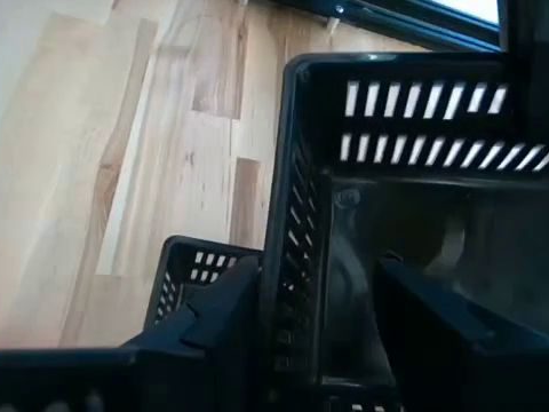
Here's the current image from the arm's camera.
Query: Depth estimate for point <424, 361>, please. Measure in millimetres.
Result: 74 mm from the camera.
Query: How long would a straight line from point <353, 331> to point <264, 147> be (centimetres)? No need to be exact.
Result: I get 22 cm.
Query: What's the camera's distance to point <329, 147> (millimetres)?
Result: Its depth is about 149 mm.
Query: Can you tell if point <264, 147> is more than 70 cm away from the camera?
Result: no
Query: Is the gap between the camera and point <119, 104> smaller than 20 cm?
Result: no
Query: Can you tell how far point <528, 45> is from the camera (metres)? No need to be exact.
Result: It's 0.11 m away.
